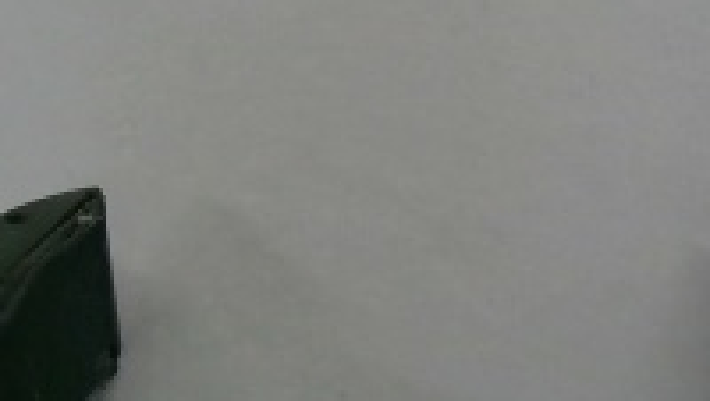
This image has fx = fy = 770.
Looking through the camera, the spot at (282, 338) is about 10.6 centimetres away.
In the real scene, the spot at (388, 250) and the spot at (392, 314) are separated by 0.9 centimetres, point to point.
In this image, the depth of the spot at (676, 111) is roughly 11.9 centimetres.
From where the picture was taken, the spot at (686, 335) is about 10.5 centimetres away.
